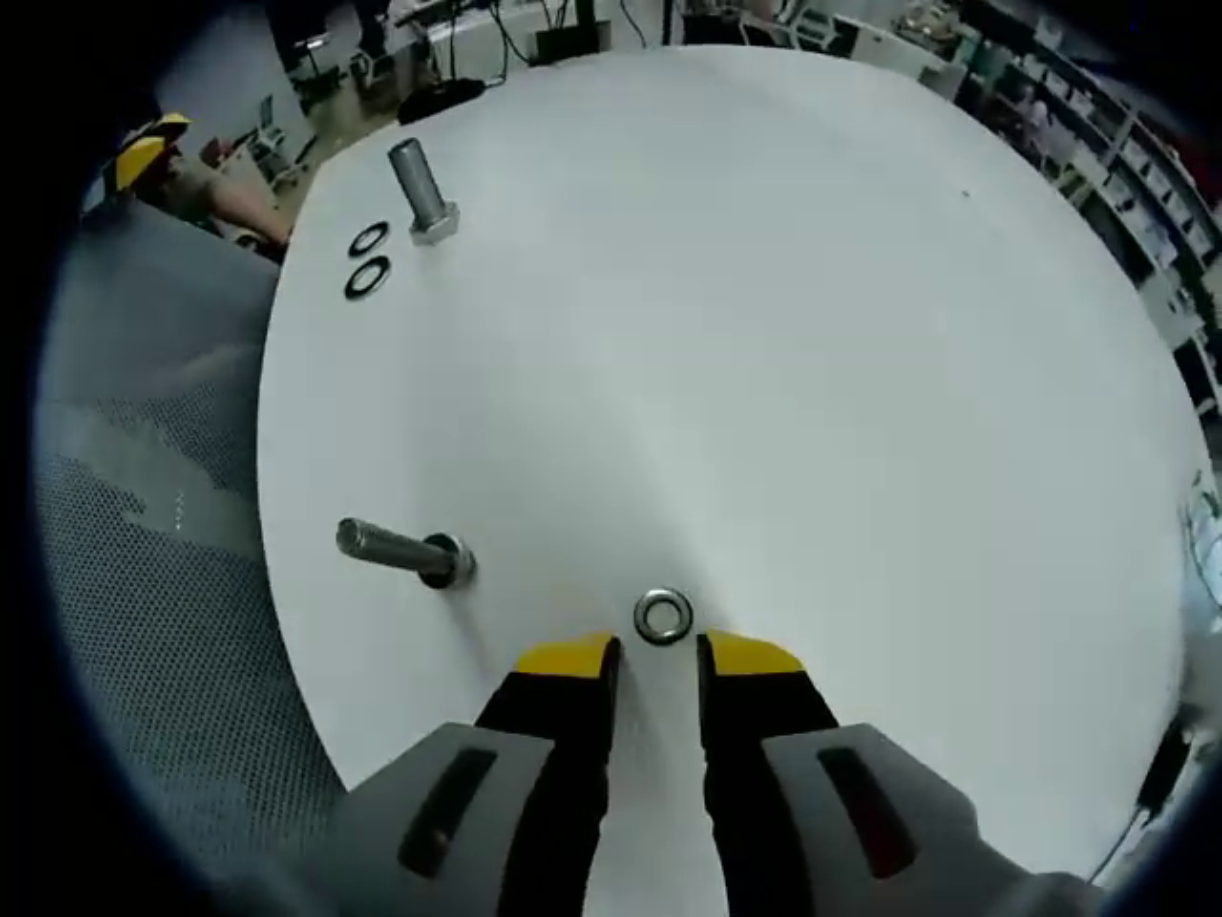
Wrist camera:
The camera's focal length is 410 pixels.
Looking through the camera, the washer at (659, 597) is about 13.4 cm away.
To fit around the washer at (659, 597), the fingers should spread 2.0 cm.
